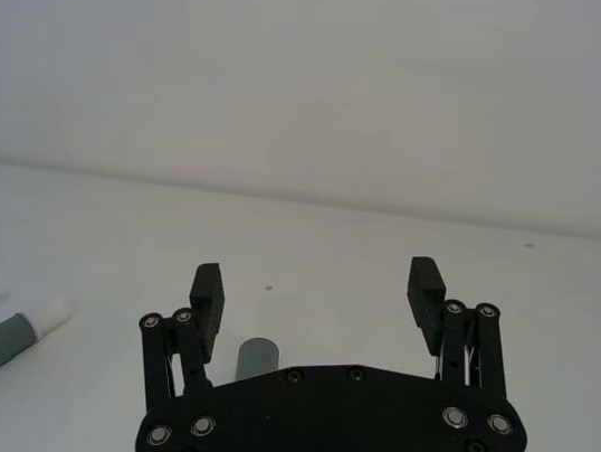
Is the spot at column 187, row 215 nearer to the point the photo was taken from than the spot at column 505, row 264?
No
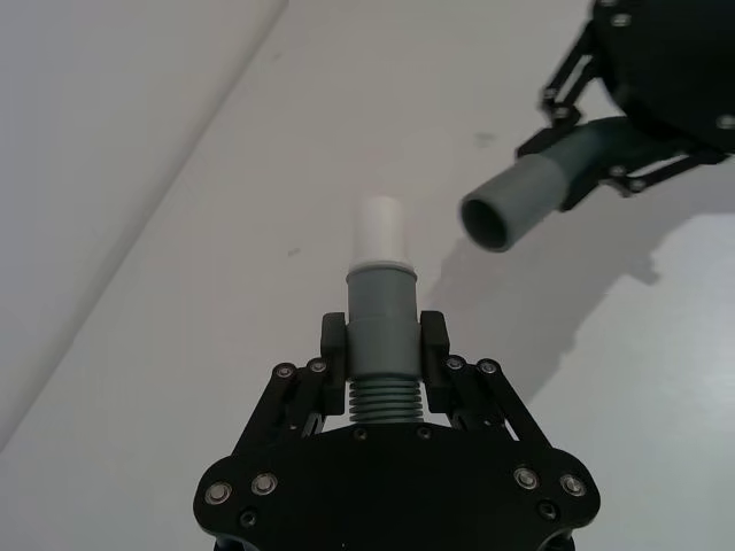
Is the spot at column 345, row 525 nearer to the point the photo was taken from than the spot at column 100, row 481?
Yes
